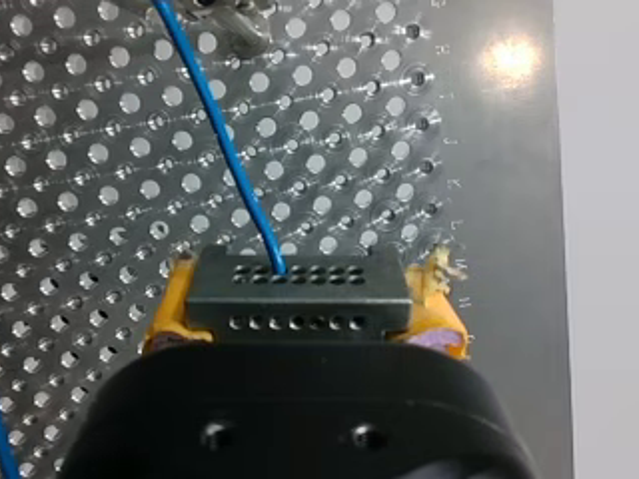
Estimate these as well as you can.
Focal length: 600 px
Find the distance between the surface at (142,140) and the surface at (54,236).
Best guess: 6.6 cm.

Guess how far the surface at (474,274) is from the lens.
That's 32.6 cm.

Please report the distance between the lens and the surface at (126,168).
I'd say 28.9 cm.

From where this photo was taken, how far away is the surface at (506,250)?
Depth: 32.3 cm.

